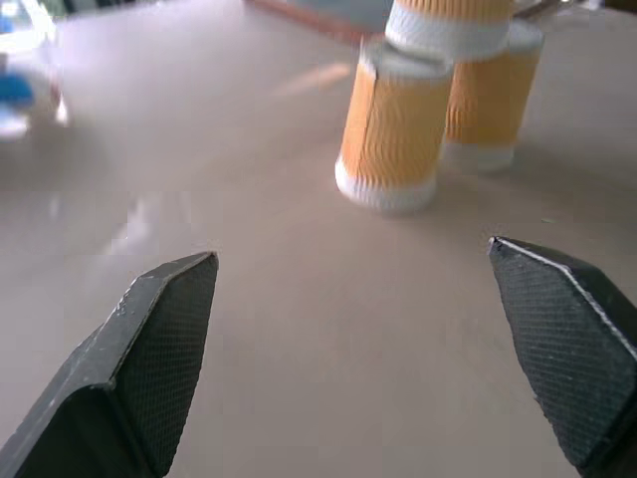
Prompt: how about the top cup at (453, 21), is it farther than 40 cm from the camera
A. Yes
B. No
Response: B

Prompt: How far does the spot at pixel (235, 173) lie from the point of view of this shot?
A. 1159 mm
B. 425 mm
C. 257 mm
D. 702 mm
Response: C

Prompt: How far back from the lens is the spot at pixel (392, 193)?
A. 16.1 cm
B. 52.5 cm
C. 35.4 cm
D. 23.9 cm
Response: D

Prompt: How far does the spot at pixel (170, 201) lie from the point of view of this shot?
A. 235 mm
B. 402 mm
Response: A

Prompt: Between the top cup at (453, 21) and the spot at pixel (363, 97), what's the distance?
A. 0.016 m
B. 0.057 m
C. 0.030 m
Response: B

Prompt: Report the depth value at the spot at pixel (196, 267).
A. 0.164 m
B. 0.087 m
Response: B

